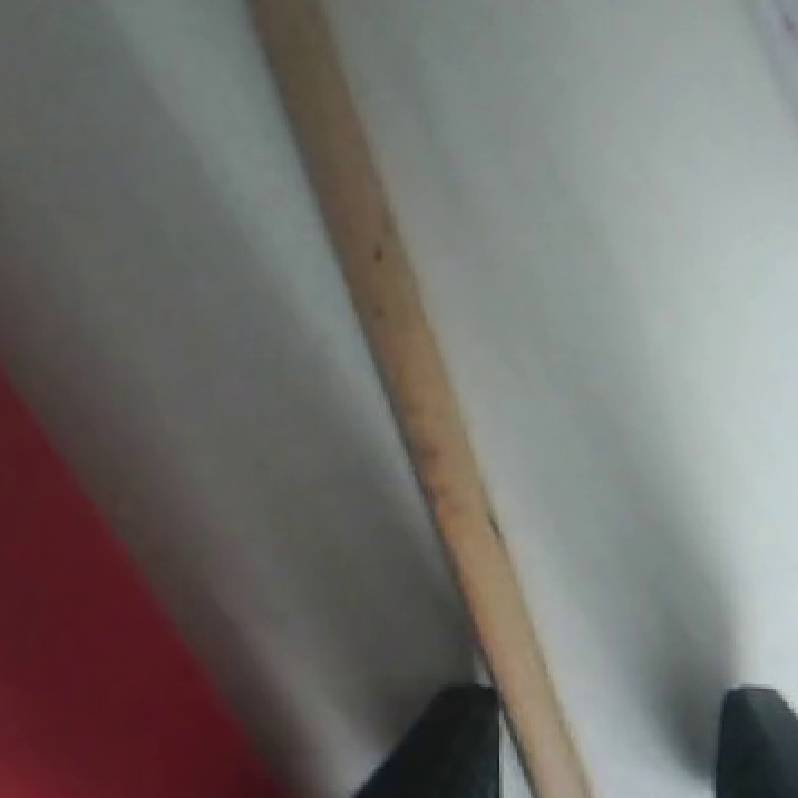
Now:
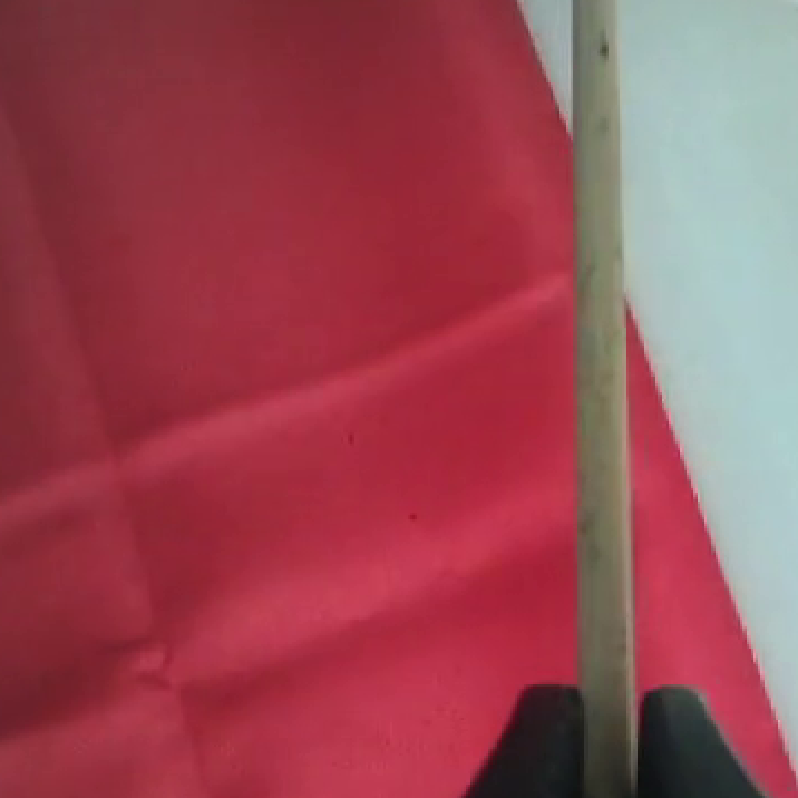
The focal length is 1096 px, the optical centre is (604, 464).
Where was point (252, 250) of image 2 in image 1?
out of view
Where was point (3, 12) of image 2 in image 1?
out of view
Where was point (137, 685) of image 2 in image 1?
out of view
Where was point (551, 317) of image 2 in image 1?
out of view
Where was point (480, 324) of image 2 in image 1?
out of view
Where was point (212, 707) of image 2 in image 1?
out of view
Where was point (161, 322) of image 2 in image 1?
out of view
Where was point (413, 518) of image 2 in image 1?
out of view
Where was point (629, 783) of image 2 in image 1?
on the gripper
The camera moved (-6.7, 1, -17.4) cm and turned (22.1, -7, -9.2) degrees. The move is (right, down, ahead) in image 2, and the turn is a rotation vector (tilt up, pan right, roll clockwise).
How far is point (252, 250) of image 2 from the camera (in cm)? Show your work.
In image 1: out of view, so can't triangulate
Depth ≈ 29.0 cm
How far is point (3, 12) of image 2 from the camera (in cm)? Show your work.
In image 1: out of view, so can't triangulate
Depth ≈ 30.0 cm
